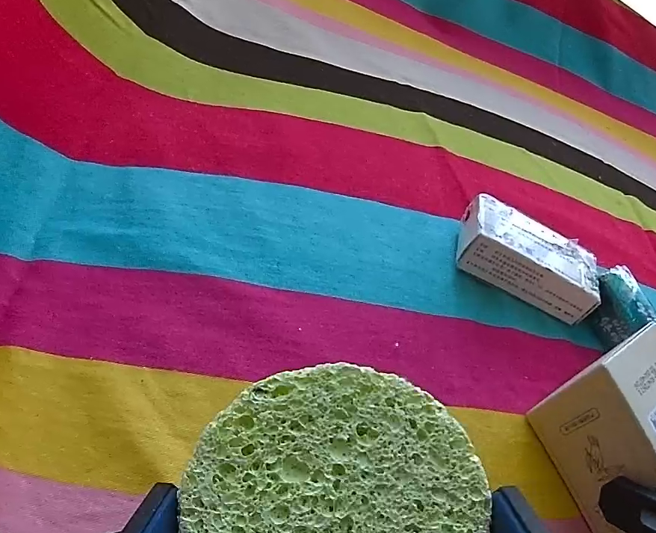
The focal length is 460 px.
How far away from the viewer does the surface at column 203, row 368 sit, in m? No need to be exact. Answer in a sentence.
Seen from the camera, the surface at column 203, row 368 lies at a depth of 0.15 m.
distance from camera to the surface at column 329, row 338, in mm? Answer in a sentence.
The depth of the surface at column 329, row 338 is 174 mm.
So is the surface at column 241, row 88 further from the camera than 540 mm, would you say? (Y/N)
N.
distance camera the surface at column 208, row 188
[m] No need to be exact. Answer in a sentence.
Looking through the camera, the surface at column 208, row 188 is about 0.21 m away.
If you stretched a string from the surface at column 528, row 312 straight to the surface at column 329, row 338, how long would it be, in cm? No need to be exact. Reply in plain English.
Straight-line distance, the surface at column 528, row 312 to the surface at column 329, row 338: 10 cm.
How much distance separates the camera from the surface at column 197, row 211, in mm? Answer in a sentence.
The depth of the surface at column 197, row 211 is 200 mm.
